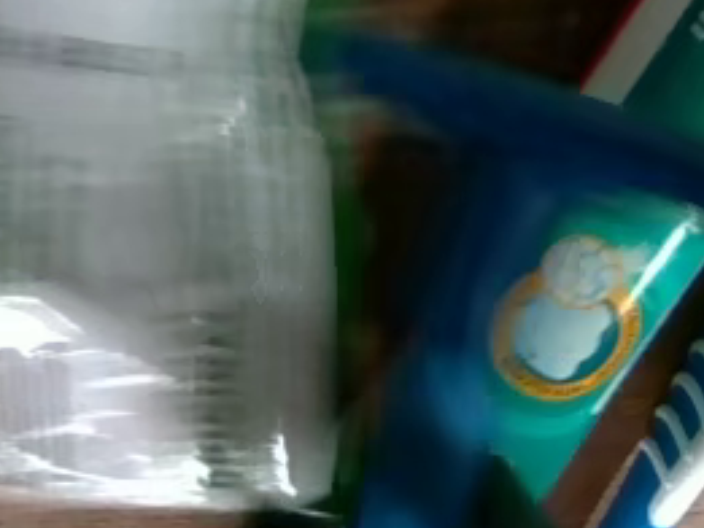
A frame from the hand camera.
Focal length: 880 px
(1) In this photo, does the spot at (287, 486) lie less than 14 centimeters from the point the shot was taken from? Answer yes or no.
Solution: yes
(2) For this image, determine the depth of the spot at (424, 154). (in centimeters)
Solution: 9.5
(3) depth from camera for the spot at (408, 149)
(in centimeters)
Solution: 9.5
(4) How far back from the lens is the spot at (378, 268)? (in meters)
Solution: 0.098
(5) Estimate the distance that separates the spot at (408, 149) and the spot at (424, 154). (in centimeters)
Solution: 0.2
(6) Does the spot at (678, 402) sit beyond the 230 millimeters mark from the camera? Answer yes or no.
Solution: no
